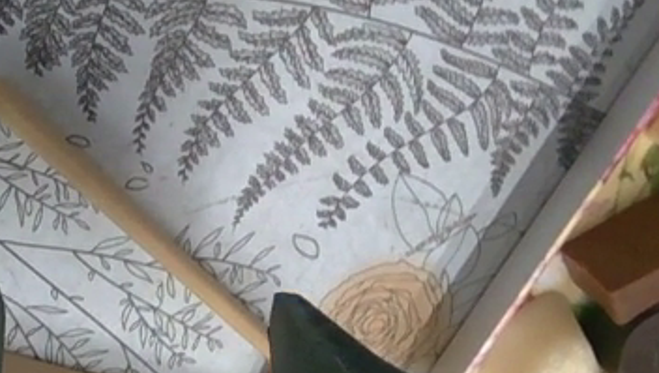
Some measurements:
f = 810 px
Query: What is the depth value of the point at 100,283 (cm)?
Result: Around 17.8 cm.
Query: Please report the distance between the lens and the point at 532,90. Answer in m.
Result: Around 0.201 m.
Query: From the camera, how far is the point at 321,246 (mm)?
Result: Around 198 mm.
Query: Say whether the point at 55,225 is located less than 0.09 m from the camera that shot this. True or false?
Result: False.
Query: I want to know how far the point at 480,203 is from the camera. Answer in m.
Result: Around 0.211 m.
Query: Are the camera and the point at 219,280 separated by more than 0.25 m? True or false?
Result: False.
